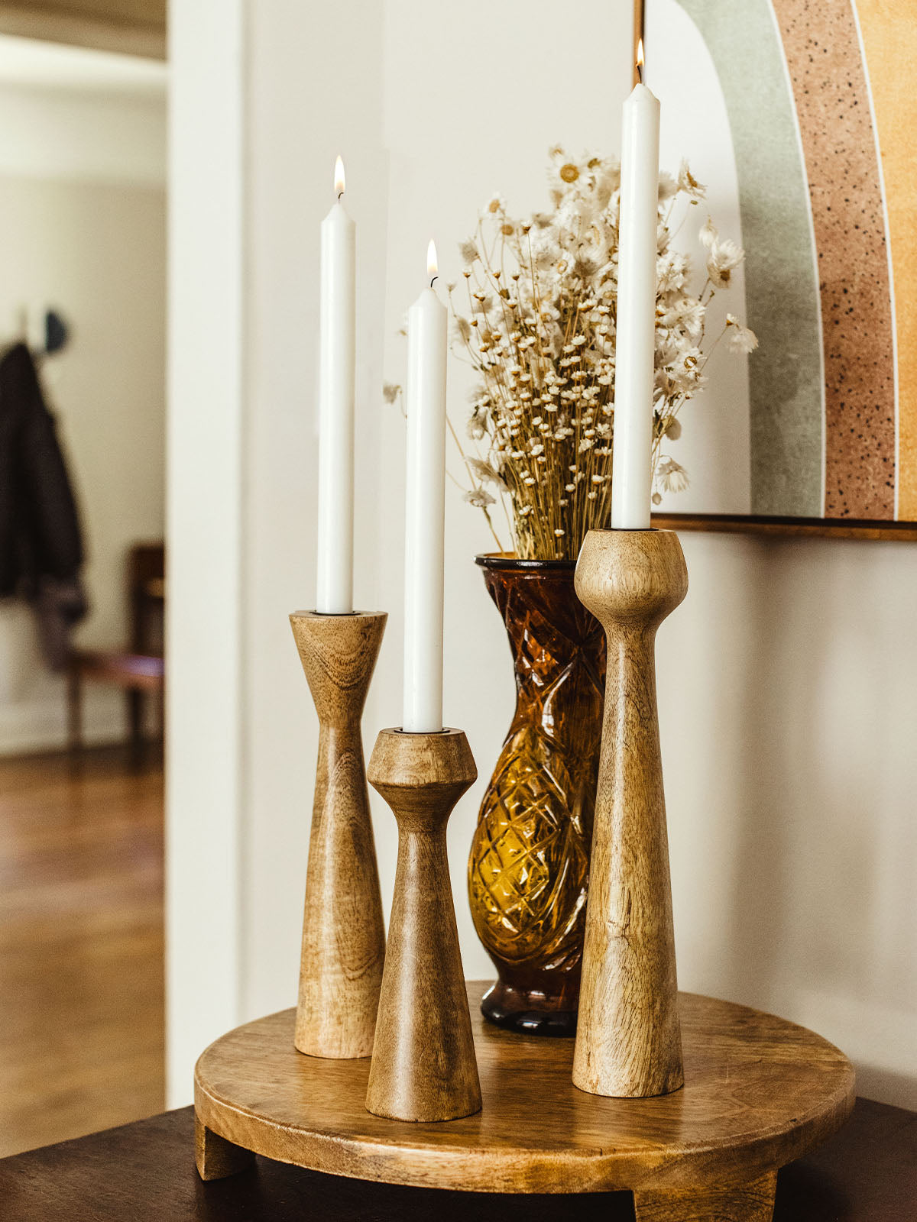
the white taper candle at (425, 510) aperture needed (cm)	2
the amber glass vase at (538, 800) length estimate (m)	0.28
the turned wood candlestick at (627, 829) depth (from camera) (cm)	113
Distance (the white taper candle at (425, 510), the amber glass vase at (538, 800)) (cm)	22
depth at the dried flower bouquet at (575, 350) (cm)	124
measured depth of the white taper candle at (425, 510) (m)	1.11
